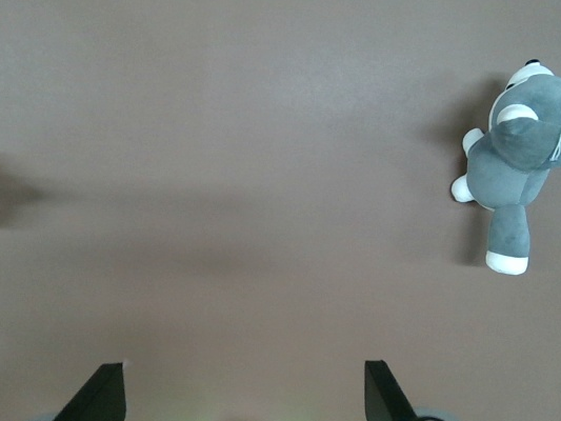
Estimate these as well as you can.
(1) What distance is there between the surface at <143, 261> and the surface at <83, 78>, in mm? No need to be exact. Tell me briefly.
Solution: distance from the surface at <143, 261> to the surface at <83, 78> is roughly 296 millimetres
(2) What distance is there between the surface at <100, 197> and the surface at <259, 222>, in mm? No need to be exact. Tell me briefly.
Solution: distance from the surface at <100, 197> to the surface at <259, 222> is roughly 256 millimetres
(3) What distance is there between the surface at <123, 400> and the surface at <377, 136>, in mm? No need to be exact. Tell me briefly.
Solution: distance from the surface at <123, 400> to the surface at <377, 136> is roughly 553 millimetres
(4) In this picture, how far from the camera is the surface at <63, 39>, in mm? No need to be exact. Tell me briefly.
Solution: The distance from the camera to the surface at <63, 39> is 593 millimetres.
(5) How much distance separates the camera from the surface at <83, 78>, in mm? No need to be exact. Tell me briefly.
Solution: Along the camera's viewing axis, the surface at <83, 78> is 604 millimetres out.
